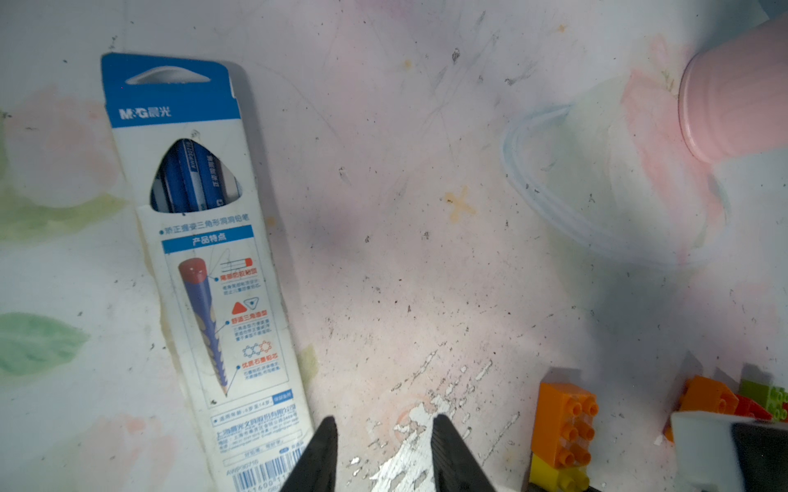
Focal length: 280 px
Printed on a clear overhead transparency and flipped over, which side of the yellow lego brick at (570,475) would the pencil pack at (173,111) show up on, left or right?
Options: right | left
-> right
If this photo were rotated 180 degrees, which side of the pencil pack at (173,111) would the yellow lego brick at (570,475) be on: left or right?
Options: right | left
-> left
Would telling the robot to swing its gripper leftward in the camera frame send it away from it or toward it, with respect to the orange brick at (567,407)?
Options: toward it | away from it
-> away from it
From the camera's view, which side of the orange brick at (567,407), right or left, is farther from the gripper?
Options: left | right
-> right
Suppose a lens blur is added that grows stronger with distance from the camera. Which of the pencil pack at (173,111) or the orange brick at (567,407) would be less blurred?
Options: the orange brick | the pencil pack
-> the pencil pack
